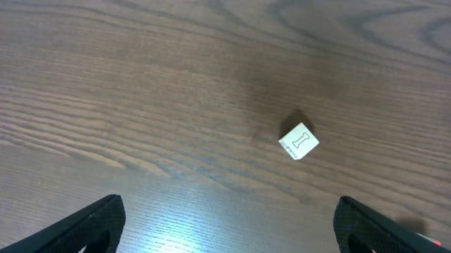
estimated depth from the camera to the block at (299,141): 25.6 centimeters
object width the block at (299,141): 3.4 centimeters
